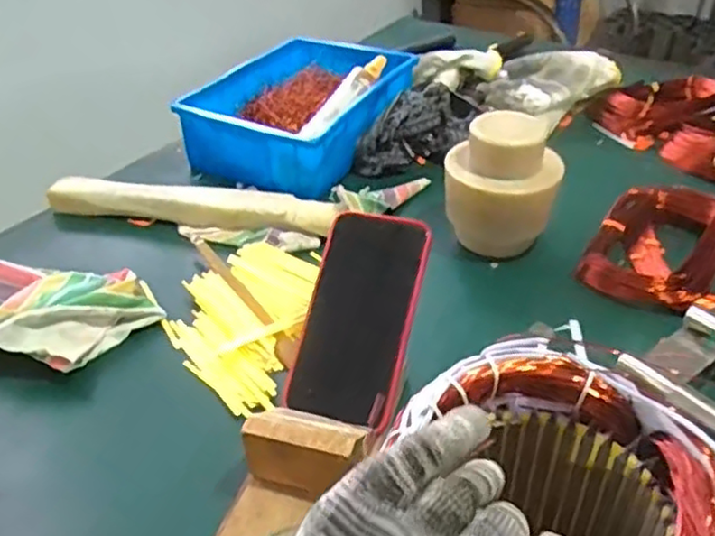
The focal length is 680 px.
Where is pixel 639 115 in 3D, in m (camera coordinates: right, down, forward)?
(0.369, -0.200, 0.887)

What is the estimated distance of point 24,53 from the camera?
1.410 meters

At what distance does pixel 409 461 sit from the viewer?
0.235 m

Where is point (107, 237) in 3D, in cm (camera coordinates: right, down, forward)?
(-27.3, -3.3, 74.1)

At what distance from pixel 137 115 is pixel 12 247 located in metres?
1.141

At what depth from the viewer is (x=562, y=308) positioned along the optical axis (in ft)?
2.091

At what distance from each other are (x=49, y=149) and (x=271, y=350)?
129.5cm

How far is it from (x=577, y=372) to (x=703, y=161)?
619 millimetres

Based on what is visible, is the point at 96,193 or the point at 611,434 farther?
the point at 96,193

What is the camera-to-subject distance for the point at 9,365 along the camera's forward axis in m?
0.569

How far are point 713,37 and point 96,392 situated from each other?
97.55 inches

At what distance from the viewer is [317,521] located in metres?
0.240

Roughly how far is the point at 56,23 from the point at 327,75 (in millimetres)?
873

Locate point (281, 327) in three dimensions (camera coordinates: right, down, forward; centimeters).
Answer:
(-6.6, 5.2, 59.0)

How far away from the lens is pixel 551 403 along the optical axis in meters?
0.337

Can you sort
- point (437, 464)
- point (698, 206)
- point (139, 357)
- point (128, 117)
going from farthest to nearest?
point (128, 117), point (698, 206), point (139, 357), point (437, 464)

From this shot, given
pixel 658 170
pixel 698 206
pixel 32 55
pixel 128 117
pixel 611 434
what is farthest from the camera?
pixel 128 117

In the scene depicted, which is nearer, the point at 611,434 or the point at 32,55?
the point at 611,434

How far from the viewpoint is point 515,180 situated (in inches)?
25.60

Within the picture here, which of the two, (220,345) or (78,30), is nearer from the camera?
(220,345)

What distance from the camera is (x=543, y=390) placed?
32.7 centimetres

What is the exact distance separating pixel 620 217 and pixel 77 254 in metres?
0.582

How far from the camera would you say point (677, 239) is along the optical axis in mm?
702
